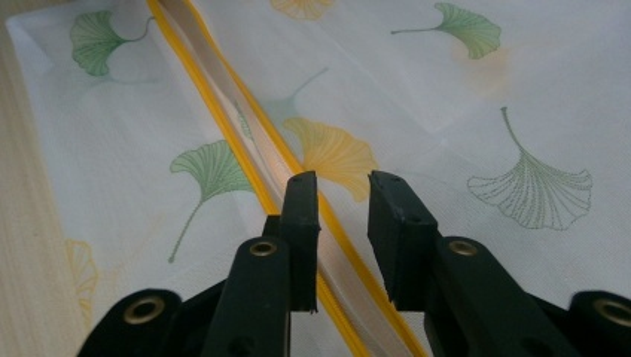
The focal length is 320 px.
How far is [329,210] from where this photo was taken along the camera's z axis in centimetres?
14.2

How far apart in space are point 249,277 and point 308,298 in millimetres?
22

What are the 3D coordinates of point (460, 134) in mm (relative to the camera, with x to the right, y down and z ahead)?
(71, -22, 156)

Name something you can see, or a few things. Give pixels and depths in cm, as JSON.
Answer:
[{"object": "bag", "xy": [447, 112], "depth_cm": 16.3}]

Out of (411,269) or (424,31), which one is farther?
(424,31)

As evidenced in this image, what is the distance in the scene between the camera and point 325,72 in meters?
0.18

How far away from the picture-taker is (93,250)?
14.0 cm

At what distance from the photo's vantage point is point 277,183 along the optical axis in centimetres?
14.8

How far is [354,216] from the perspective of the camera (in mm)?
140

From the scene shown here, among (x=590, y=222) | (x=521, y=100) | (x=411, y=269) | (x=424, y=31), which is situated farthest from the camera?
(x=424, y=31)

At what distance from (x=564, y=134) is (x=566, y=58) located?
5.5 cm

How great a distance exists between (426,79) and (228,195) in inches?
4.73

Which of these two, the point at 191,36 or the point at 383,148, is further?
the point at 191,36

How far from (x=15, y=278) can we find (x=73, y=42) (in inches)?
5.75

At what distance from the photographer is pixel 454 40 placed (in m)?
0.19

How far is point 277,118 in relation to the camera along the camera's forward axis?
166 mm

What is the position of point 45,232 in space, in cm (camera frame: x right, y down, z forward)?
(-12.2, 2.4, 14.5)

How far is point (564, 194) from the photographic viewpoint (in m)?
0.14
